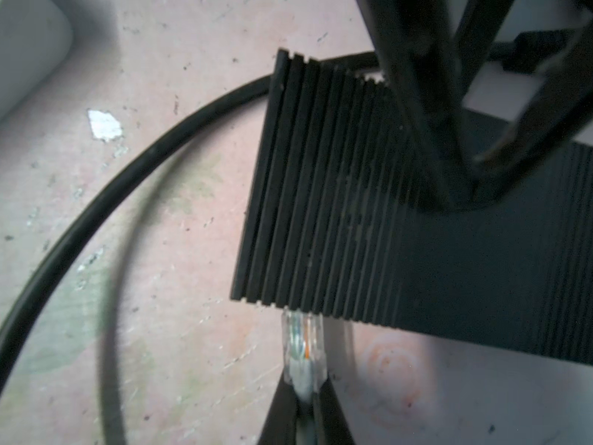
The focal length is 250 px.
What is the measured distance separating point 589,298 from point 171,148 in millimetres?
157

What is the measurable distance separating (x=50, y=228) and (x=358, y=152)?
109mm

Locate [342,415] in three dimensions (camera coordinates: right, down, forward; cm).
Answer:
(1.3, 5.0, 6.7)

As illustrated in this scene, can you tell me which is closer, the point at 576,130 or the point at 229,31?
the point at 576,130

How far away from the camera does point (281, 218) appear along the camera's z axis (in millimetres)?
71

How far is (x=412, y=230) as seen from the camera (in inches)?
3.03

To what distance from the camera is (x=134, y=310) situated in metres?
0.092

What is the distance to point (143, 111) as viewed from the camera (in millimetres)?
93

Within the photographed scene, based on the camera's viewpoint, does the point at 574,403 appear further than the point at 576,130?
Yes

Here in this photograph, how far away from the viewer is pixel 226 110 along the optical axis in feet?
0.311

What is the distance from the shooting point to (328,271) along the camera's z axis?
73mm

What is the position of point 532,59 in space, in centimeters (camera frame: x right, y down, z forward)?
(9.8, -6.3, 10.5)

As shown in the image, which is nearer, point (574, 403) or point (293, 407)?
point (293, 407)

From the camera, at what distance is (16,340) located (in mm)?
70

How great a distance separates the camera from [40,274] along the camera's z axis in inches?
2.90

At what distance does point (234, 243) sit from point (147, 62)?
69mm

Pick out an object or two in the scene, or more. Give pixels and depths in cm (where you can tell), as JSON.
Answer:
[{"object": "clear plastic plug", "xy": [302, 347]}, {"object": "black cable", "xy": [93, 215]}, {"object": "black ribbed switch box", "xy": [324, 193], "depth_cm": 7.4}]

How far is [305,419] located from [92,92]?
126 millimetres
